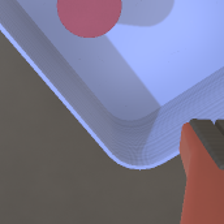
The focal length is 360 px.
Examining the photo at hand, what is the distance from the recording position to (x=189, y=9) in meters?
0.23

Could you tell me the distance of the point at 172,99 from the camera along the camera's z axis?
26.1 cm

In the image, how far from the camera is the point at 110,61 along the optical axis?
0.25 metres

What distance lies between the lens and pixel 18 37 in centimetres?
18.8

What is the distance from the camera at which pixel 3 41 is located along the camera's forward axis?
238mm

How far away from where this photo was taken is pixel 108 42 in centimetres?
24.0
